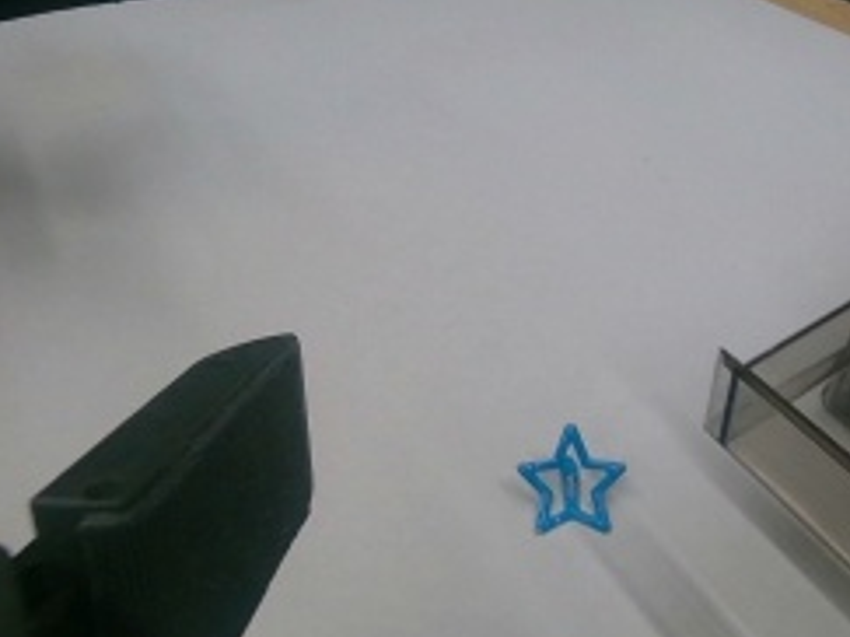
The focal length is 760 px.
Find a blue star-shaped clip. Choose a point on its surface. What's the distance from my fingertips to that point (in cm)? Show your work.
Where the fingertips would meet: at (590, 383), depth: about 11.2 cm
Blue star-shaped clip: at (571, 460), depth: about 22.8 cm
Forward = object depth - fingertip depth = 22.8 - 11.2 = 11.6 cm
Right of the fingertips: about 0.4 cm
Down from the fingertips: about 3.2 cm
Distance = sqrt(forward^2 + right^2 + down^2) = sqrt(11.6^2 + 0.4^2 + 3.2^2) = 12.0 cm
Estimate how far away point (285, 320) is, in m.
0.273
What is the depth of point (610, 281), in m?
0.291
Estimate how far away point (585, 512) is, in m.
0.215
